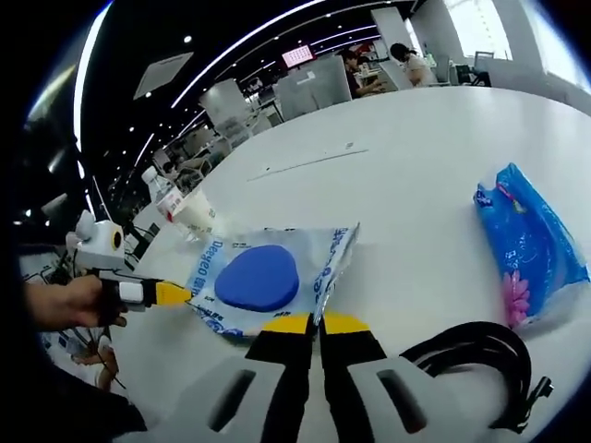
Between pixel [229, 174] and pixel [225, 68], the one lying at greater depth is pixel [225, 68].
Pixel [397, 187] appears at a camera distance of 22.3 centimeters.
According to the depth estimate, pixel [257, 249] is 20.5 centimeters from the camera.
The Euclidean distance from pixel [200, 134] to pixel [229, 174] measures 543.7 centimeters.
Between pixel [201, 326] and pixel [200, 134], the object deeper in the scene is pixel [200, 134].
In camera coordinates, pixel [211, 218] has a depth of 30.4 centimeters.
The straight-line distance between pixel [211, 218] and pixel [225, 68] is 594.2 centimeters.
